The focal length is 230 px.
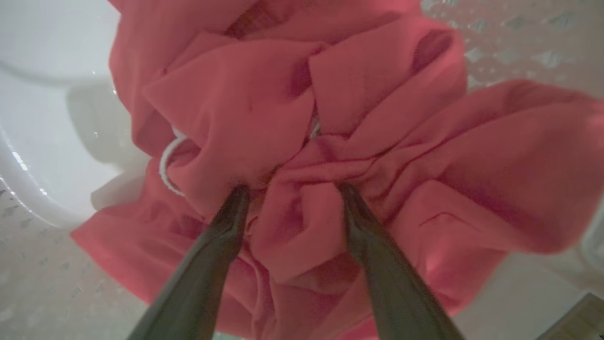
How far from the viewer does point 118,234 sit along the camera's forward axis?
0.126 m

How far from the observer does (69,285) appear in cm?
13.8

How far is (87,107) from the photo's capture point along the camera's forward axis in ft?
0.460

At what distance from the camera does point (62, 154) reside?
0.148 metres

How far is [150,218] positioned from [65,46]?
0.110m

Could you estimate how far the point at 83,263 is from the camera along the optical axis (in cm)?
14.9

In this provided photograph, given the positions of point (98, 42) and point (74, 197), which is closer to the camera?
point (98, 42)

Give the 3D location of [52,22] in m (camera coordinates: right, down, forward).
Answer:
(-0.137, -0.078, 0.118)

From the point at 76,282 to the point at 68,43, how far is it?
14.6 cm

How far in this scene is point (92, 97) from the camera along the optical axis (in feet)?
0.455

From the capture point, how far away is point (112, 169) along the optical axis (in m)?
0.158

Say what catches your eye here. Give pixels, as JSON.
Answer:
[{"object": "red clothes", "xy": [235, 104]}]

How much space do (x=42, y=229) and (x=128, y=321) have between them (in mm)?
92

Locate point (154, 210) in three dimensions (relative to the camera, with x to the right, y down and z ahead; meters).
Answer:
(-0.082, 0.026, 0.130)

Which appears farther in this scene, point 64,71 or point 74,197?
point 74,197

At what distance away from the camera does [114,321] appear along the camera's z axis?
13.3 centimetres
